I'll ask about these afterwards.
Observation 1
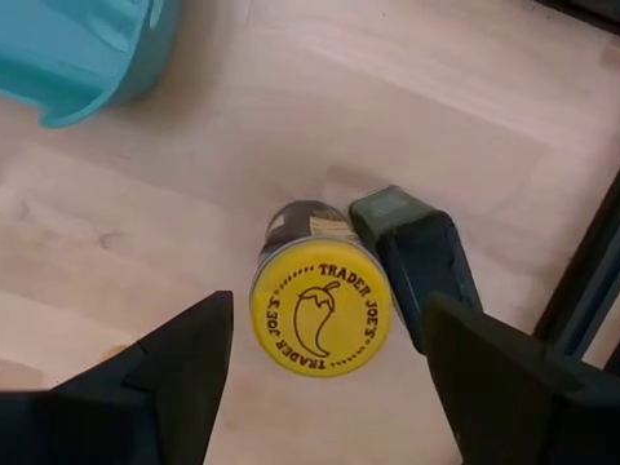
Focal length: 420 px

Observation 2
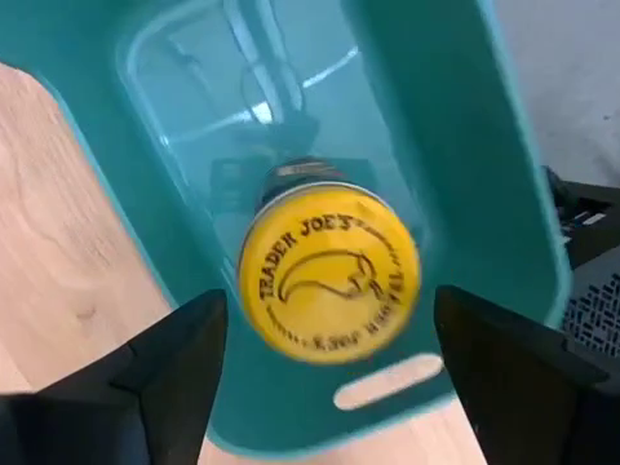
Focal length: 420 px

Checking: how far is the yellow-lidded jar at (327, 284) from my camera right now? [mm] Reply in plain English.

It's 107 mm away.

